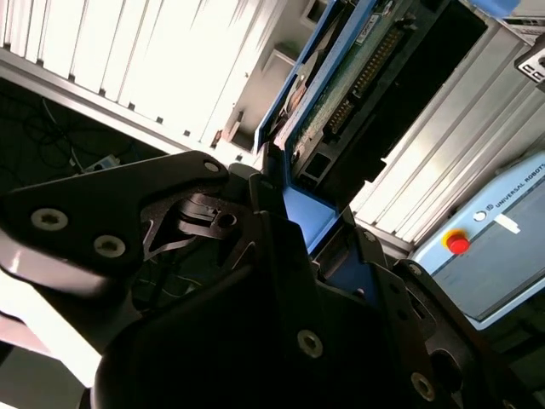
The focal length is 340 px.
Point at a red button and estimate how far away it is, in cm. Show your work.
Position in the image: (458, 244)
Opposite edges: (450, 236), (465, 250)
Span in the image = √((465 - 450)² + (250 - 236)²) = 21 px
Physical span ≈ 2.9 cm
Distance = focal length × physical span / span in the image = 340 × 2.9 / 21 = 47.0 cm
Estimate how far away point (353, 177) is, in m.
0.131
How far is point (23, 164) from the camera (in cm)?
138.2
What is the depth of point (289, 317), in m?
0.070
